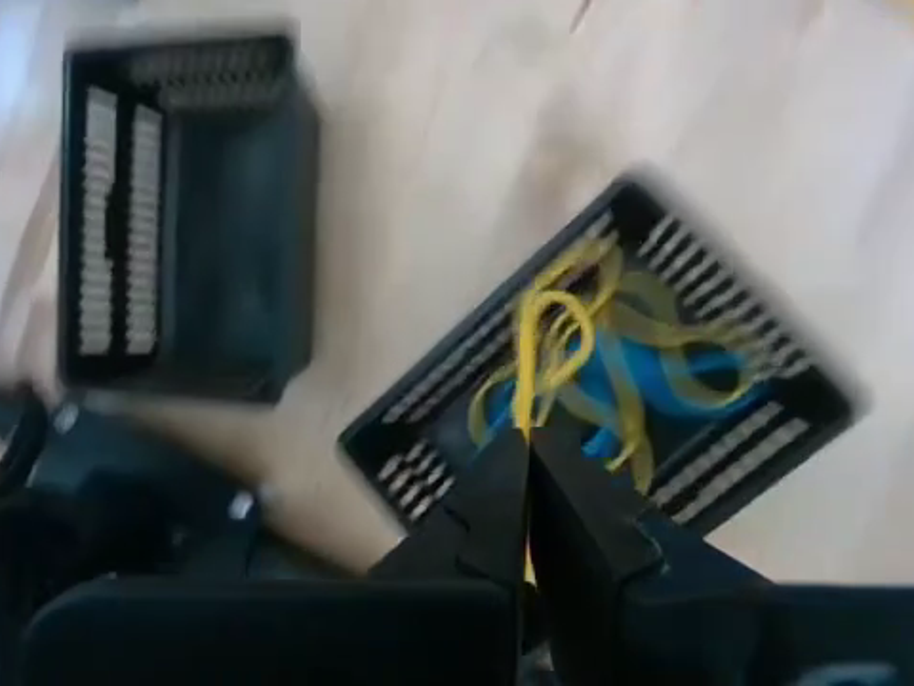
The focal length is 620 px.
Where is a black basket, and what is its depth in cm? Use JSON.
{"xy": [189, 134], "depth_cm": 31.8}
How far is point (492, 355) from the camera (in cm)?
25.9
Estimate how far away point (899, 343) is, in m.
0.248
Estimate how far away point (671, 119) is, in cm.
26.5
